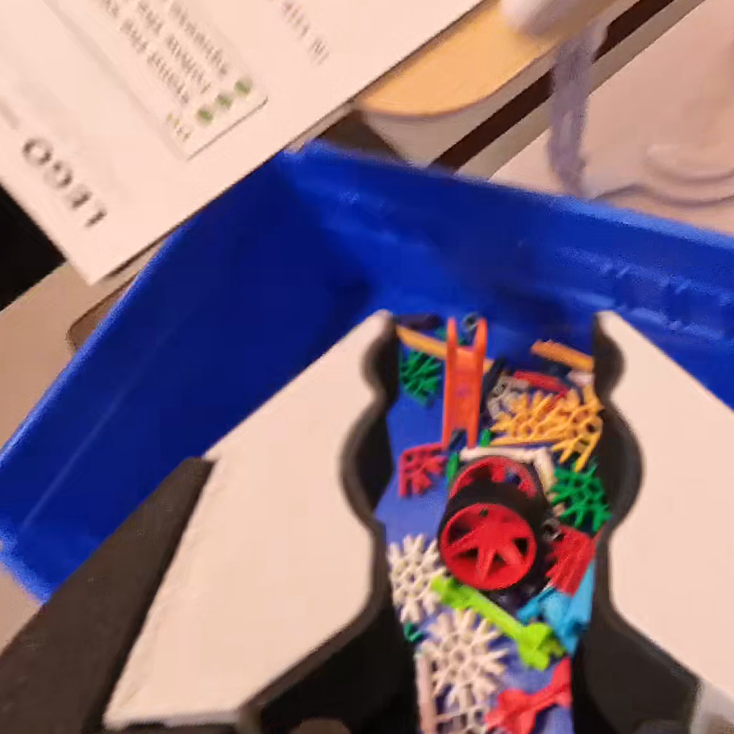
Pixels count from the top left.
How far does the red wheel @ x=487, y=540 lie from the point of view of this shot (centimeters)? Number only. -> 25.4
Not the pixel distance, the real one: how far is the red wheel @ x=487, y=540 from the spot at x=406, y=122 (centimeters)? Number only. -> 30.8
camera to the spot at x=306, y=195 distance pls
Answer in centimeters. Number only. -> 34.6
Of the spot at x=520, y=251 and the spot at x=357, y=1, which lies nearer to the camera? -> spot at x=357, y=1
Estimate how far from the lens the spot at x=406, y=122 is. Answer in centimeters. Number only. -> 45.2
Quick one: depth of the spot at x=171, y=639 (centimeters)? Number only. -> 7.3
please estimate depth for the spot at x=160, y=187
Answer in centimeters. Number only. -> 19.9
